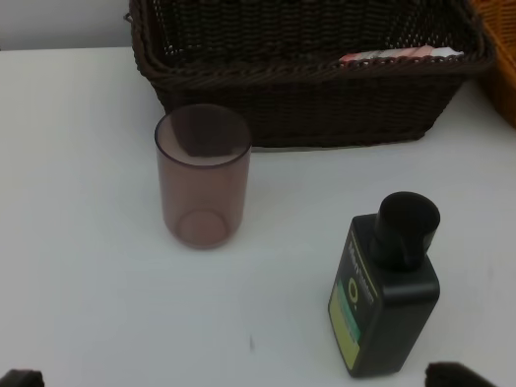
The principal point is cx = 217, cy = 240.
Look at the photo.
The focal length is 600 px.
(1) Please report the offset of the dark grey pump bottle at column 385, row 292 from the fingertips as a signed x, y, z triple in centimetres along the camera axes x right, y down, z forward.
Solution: 9.0, -0.1, 20.7
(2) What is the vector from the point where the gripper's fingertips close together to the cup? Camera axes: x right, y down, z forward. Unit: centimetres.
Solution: -1.2, -10.3, 31.4
